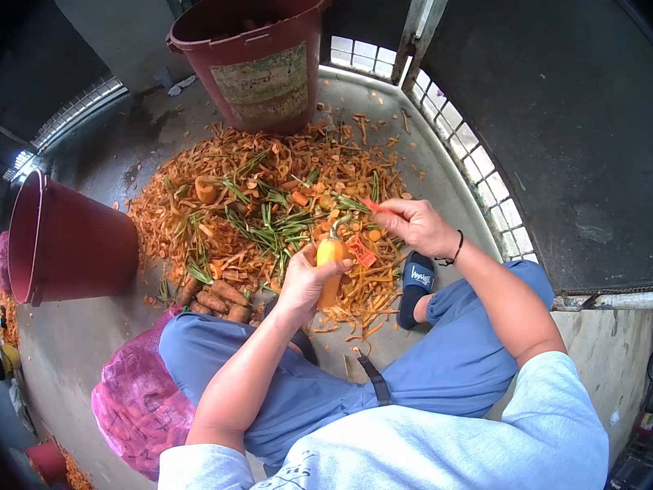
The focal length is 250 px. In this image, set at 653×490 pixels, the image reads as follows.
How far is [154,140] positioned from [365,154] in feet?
3.22

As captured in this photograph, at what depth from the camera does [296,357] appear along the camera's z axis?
50.2 centimetres

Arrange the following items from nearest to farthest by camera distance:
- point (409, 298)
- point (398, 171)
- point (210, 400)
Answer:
1. point (210, 400)
2. point (409, 298)
3. point (398, 171)

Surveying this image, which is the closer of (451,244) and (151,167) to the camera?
(451,244)

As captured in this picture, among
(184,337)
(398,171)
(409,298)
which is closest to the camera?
(184,337)

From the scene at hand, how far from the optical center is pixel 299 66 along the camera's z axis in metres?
0.56

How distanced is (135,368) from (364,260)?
0.90 metres

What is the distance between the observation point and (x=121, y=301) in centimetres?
79.1

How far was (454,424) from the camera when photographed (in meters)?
0.21

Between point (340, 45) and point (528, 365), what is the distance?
143.4 centimetres

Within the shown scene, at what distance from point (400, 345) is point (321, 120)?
870 mm

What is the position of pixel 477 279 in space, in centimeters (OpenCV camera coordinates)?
(22.5, 5.1, 32.5)

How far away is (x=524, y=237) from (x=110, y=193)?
1.92m

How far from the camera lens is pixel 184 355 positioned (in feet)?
1.11

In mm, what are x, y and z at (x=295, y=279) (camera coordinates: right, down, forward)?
(-44, 49, 351)

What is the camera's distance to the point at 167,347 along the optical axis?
0.34m

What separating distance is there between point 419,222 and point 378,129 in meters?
0.71

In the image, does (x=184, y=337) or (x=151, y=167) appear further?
(x=151, y=167)

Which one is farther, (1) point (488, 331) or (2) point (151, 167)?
(2) point (151, 167)

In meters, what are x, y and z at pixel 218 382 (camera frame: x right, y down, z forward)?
(-0.163, 0.202, 0.308)

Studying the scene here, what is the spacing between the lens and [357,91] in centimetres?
95.1

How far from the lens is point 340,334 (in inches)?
31.03

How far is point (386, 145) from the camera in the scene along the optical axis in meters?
0.89
